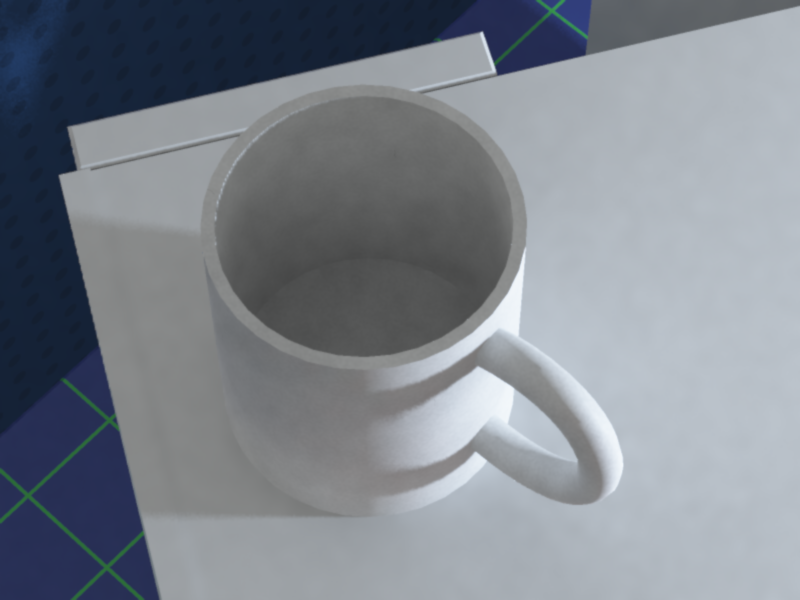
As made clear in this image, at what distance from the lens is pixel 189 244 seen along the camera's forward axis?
0.65m

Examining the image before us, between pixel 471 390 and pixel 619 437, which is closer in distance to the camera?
pixel 471 390

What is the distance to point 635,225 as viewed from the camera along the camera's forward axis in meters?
0.65

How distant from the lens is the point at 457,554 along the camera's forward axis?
611 millimetres

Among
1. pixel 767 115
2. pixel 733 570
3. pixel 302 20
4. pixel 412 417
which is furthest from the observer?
pixel 302 20

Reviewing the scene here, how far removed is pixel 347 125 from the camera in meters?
0.59

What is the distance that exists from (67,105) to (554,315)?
653mm

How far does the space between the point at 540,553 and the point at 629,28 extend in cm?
27.4

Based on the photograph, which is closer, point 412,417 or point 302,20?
point 412,417

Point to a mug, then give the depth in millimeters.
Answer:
(381, 273), 641 millimeters

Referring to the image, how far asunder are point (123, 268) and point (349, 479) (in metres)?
0.09

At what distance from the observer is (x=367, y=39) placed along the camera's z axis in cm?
148.0

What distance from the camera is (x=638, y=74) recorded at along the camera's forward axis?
67.3 cm

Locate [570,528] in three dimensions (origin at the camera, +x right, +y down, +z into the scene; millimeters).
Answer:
(41, 54, 614)

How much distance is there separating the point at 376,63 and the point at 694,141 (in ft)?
0.28

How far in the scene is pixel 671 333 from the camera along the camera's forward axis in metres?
0.64

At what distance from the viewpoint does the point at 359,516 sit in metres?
0.61

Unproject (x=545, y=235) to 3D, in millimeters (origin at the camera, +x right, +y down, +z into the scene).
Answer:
(37, -16, 651)
